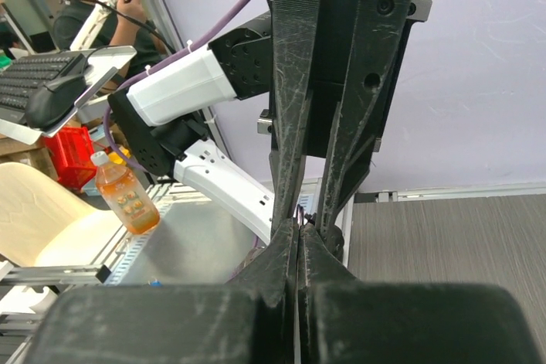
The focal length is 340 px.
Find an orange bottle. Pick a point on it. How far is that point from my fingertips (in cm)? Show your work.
Where the fingertips would meet: pixel (298, 230), depth: about 14.9 cm
Orange bottle: pixel (119, 185), depth: about 70.1 cm
Ahead = object depth - fingertip depth = 70.1 - 14.9 = 55.2 cm
Right of the fingertips: about -38.9 cm
Down from the fingertips: about -2.6 cm
Total distance = sqrt(ahead^2 + right^2 + down^2) = sqrt(55.2^2 + (-38.9)^2 + (-2.6)^2) = 67.6 cm
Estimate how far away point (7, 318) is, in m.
0.63
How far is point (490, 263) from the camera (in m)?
0.53
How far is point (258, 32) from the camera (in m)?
0.27
